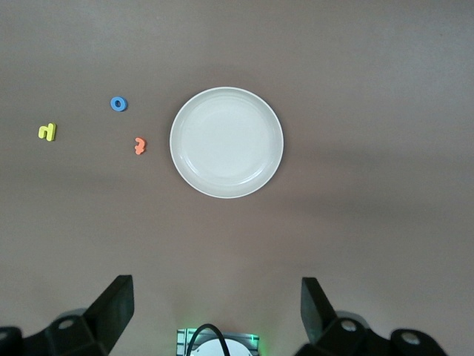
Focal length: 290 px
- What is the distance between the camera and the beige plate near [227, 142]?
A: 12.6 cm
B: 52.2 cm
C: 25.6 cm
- B
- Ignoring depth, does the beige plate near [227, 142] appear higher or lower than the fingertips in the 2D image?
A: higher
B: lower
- A
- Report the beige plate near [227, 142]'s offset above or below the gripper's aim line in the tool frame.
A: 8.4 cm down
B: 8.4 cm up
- B
